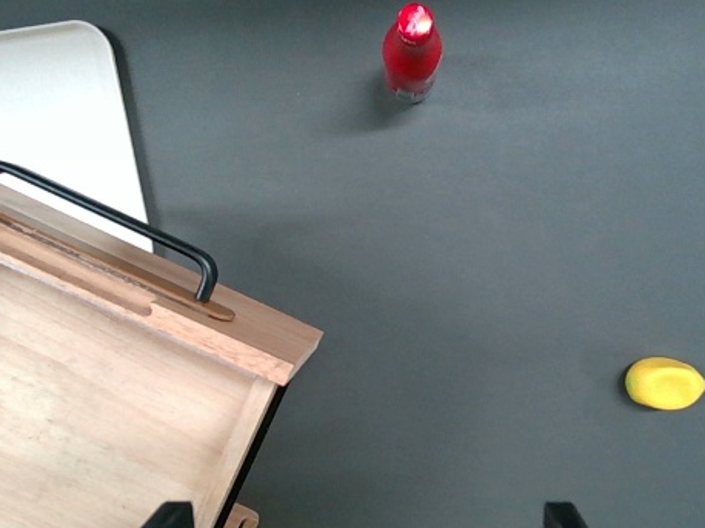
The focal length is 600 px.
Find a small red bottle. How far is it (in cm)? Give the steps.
Location: (411, 46)
Edges: (384, 44), (439, 60)
Apparent span = √((439 − 384)² + (60 − 44)²) = 57 px
True span ≈ 4.8 cm
Depth = focal length × true span / apparent span = 600 × 4.8 / 57 = 50.5 cm
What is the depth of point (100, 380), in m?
0.45
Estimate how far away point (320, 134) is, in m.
0.63
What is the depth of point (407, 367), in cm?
67.0
